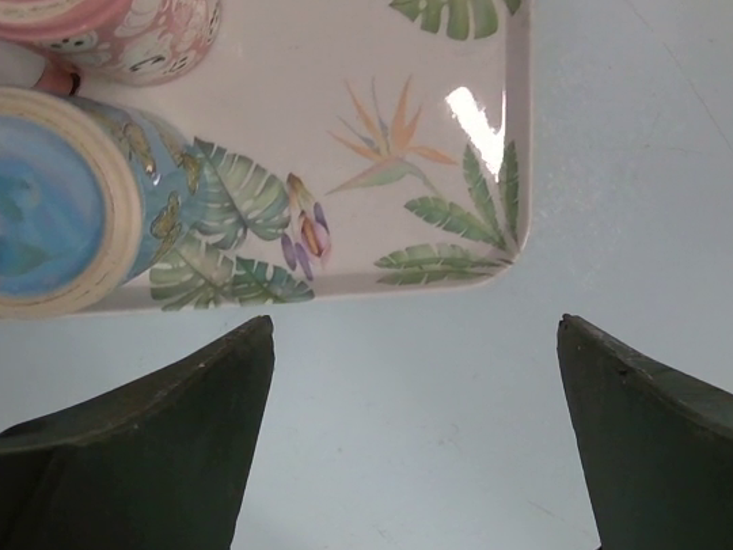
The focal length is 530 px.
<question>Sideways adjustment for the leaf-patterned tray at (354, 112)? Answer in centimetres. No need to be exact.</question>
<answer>left 4 centimetres</answer>
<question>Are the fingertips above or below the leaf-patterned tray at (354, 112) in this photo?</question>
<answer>below</answer>
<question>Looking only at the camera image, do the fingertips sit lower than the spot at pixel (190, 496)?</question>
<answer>no</answer>
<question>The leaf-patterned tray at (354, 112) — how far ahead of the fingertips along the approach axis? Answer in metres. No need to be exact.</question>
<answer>approximately 0.18 metres</answer>
